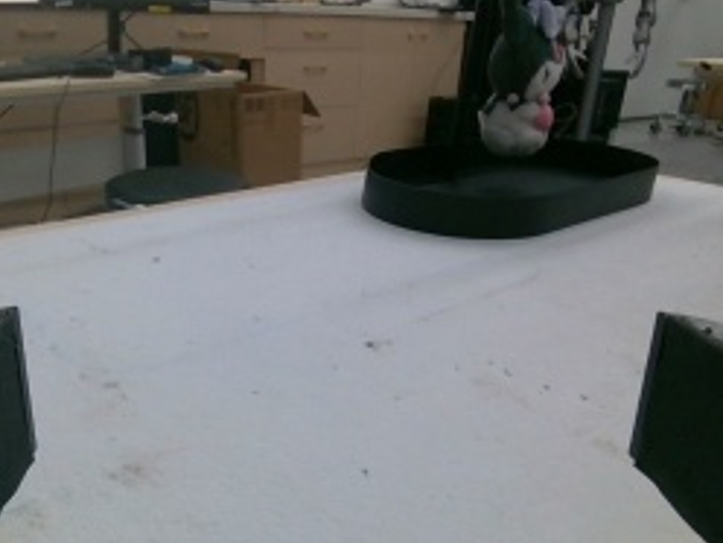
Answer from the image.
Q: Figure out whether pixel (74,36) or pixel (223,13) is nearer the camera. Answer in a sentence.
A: Pixel (74,36) is nearer the lens.
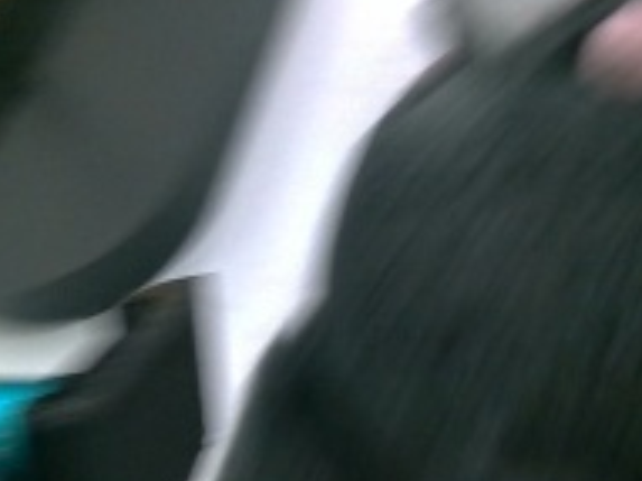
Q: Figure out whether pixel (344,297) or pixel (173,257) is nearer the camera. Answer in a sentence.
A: Pixel (344,297) is nearer the lens.
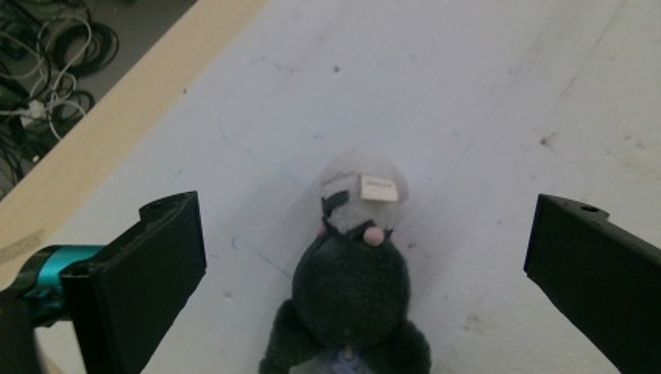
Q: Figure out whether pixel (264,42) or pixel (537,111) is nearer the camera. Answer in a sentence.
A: Pixel (537,111) is nearer the lens.
